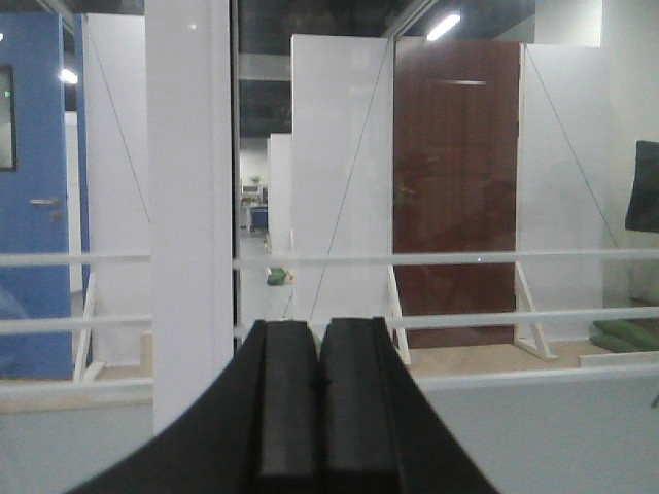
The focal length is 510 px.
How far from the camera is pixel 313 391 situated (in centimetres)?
9.1

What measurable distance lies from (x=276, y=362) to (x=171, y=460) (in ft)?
0.100

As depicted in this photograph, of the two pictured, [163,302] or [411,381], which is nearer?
[411,381]

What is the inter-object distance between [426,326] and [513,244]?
14.4 cm

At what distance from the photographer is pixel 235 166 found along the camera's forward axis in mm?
538

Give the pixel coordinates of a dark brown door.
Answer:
(452,185)

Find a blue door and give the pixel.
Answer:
(36, 206)

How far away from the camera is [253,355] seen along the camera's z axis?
101 millimetres

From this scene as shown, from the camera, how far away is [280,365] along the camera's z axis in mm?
97

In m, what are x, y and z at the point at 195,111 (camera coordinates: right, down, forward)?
(-0.120, -0.108, 0.494)

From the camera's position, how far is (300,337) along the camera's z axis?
4.18 inches

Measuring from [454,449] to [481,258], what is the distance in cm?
55.3

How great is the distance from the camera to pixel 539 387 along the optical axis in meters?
0.604

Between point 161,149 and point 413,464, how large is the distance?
0.465 metres

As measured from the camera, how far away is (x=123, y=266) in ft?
1.816

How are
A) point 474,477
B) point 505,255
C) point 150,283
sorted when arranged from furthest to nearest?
point 505,255 > point 150,283 > point 474,477

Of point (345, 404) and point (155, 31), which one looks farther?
point (155, 31)

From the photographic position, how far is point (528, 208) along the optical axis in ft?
1.985

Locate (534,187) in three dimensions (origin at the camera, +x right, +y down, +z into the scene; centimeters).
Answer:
(25.4, -4.2, 60.9)
